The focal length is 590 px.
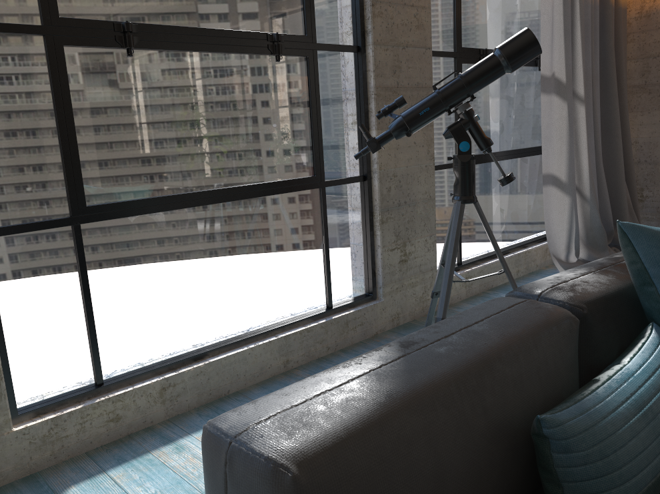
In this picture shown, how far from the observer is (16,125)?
1.89 m

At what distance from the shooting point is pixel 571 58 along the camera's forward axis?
12.4ft

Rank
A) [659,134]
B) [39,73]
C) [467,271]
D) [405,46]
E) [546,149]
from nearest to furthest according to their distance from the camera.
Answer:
1. [39,73]
2. [405,46]
3. [467,271]
4. [546,149]
5. [659,134]

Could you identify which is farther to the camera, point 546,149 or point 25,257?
point 546,149

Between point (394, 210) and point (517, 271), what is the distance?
1.35m

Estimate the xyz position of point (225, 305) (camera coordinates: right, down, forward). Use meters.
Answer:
(-0.44, 0.25, 2.51)

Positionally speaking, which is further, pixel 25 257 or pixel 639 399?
pixel 25 257

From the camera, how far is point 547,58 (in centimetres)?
370

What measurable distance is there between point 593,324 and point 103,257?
5.35 ft

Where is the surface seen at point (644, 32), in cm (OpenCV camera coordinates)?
(240, -164, 451)

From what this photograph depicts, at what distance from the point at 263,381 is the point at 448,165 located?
5.50 feet

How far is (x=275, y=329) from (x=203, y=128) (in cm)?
94

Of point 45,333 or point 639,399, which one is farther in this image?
point 45,333

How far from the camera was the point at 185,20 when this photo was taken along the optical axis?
224 cm

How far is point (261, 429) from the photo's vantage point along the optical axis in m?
0.78

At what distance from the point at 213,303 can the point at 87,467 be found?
0.77 metres

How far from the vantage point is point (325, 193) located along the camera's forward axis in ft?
9.23

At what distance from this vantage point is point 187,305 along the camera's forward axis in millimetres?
2379

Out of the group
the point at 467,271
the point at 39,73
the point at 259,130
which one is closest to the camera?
the point at 39,73

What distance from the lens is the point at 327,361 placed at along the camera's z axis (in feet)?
9.08

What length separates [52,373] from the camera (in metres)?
2.05

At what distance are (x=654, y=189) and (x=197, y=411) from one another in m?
4.01

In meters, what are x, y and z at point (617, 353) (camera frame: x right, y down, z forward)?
(0.64, 0.24, 1.31)
